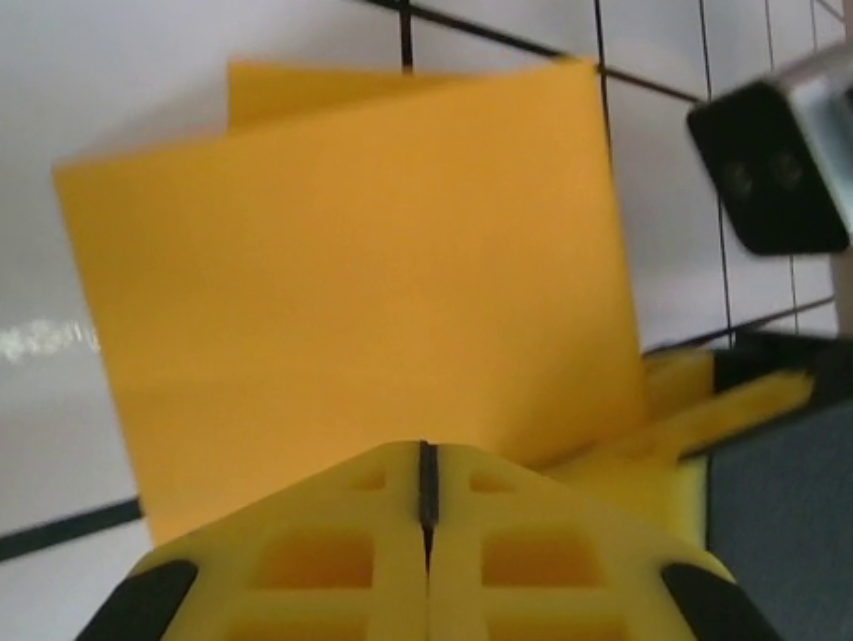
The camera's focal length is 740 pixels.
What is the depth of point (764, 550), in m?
0.12
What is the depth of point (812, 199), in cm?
15.4
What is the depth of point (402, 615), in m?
0.06
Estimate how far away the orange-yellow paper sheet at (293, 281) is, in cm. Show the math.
Actual span ≈ 10.2 cm
Opposite edges: (96, 322), (617, 214)
Span in pixels = √((617 − 96)² + (322 − 214)²) = 532 px
Depth = focal length × actual span / span in pixels = 740 × 10.2 / 532 = 14.2 cm
